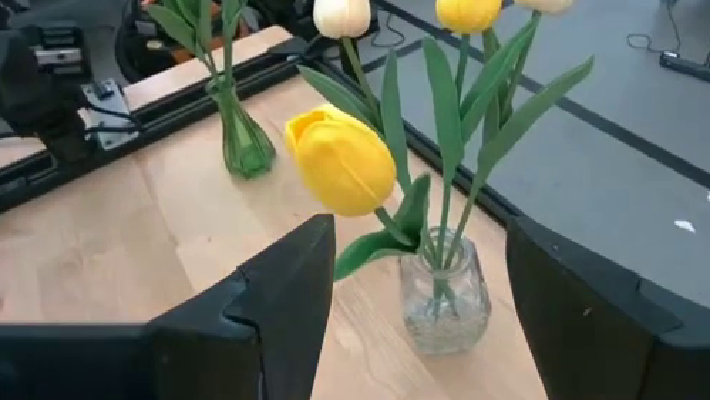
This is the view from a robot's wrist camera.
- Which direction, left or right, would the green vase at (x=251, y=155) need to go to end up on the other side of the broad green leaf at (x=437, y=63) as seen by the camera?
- right
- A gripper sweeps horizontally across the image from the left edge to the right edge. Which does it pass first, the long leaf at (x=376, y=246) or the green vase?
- the green vase
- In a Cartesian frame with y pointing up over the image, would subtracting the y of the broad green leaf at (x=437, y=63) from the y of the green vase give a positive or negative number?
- negative
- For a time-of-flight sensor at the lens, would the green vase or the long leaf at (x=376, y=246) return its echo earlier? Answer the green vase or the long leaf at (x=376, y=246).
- the long leaf
